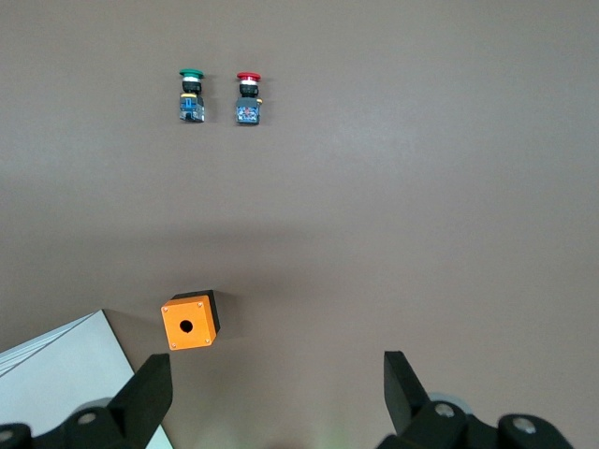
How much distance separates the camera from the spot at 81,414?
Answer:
10.4 centimeters
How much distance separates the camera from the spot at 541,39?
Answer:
58.1 centimeters
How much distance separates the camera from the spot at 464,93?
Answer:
59.7 centimeters
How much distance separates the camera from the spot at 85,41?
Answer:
60.5 centimeters
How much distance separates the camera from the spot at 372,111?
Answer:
60.7 centimeters
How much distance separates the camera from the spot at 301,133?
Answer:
61.7 centimeters
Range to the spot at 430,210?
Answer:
62.8 centimeters
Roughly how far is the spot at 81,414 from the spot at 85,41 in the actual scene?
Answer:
68.9 centimeters
